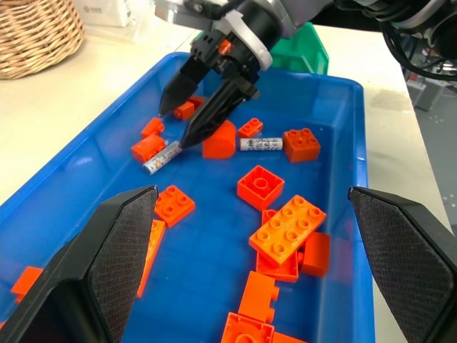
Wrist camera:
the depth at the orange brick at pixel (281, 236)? 21.1 cm
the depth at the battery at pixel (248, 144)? 29.5 cm
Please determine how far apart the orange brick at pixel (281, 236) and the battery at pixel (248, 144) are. 11.6 cm
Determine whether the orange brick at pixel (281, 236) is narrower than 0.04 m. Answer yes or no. yes
